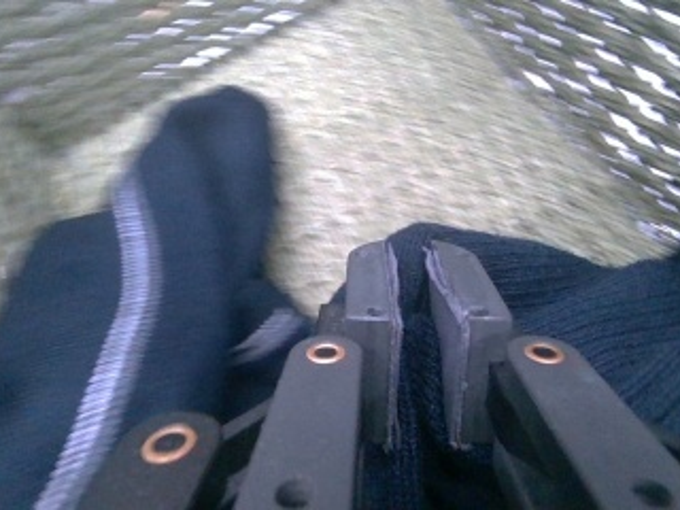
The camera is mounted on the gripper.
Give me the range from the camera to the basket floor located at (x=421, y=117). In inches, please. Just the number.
9.2
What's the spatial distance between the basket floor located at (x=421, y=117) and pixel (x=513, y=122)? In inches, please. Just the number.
1.8
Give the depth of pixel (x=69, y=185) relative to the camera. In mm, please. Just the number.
272
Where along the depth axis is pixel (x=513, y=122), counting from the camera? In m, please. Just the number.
0.219
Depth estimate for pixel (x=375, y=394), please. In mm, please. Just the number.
78
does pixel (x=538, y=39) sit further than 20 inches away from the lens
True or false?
false
